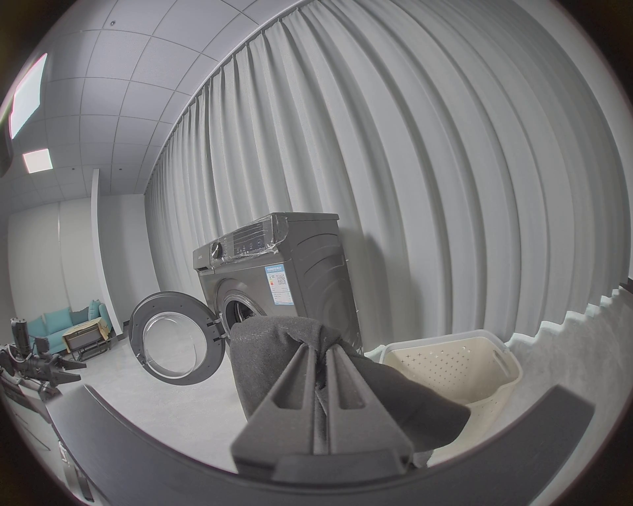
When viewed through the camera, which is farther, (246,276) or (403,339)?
(403,339)

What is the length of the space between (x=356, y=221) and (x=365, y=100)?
68.9 cm

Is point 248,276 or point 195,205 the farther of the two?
point 195,205

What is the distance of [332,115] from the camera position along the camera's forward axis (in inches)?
32.65

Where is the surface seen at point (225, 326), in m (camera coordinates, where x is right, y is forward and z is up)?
(-0.412, 0.678, -0.336)

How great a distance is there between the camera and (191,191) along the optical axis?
1.557m

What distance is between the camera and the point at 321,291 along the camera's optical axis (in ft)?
1.748

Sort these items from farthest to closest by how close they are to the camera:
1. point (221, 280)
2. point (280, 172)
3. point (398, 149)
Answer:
point (280, 172) → point (398, 149) → point (221, 280)

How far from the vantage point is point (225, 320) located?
0.667m

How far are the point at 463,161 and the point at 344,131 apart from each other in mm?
605

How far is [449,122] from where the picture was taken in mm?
537

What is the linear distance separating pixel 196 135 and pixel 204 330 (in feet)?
6.772

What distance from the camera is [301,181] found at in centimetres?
95.1

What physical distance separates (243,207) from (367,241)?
952 millimetres

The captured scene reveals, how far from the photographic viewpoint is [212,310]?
714 mm

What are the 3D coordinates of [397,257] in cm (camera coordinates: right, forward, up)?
(39.2, 79.6, -2.6)

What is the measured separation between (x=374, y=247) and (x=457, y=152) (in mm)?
598

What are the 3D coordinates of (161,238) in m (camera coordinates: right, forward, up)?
(-2.789, 2.404, 0.242)

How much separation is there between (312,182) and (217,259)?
67.9 centimetres

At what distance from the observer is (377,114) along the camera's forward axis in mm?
707

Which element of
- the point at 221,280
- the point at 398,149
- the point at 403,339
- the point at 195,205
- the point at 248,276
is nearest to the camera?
the point at 248,276

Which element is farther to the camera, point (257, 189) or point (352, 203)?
point (257, 189)

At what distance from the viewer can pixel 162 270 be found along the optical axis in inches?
104.20
